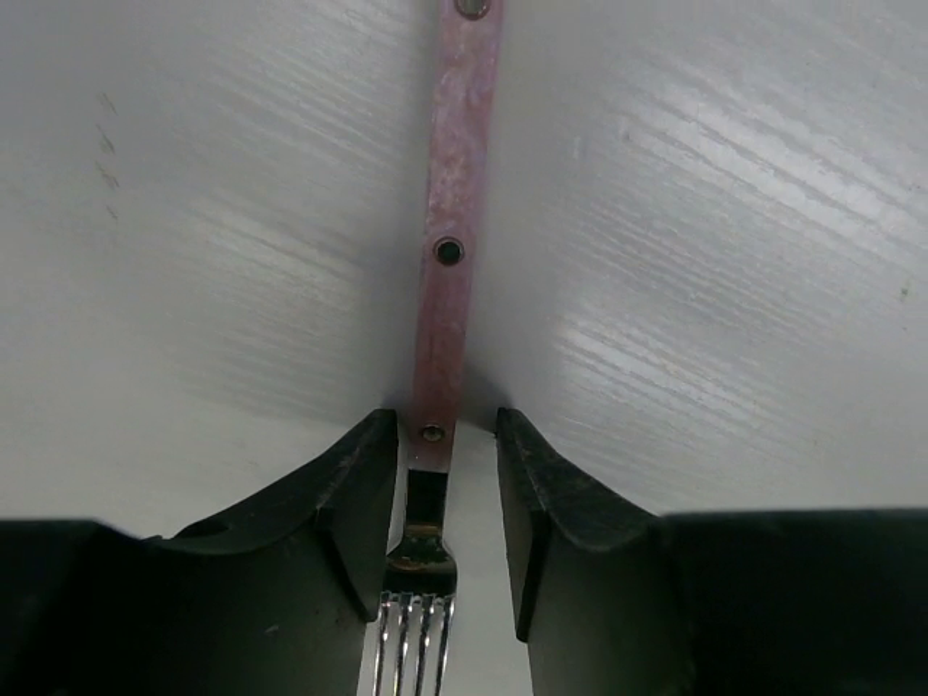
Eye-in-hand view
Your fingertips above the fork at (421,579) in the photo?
Yes.
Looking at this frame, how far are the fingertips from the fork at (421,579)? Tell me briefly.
The Euclidean distance from the gripper fingertips to the fork at (421,579) is 53 millimeters.
